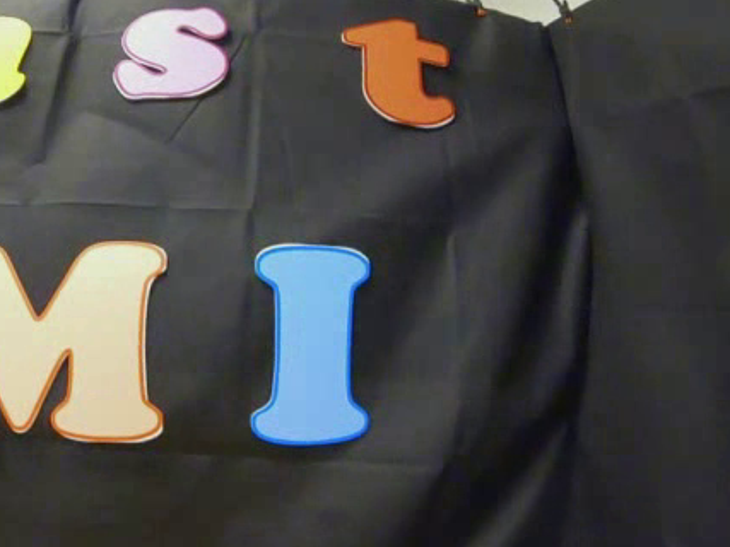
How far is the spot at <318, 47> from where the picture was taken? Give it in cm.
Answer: About 96 cm from the camera.
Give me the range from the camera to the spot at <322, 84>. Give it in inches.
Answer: 37 in.
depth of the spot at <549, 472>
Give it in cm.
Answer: The camera is 83 cm from the spot at <549, 472>.
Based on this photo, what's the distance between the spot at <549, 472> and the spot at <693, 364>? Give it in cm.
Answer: Approximately 32 cm.
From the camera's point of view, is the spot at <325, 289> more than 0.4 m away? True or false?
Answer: true
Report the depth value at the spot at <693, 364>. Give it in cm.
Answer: I'd estimate 70 cm.
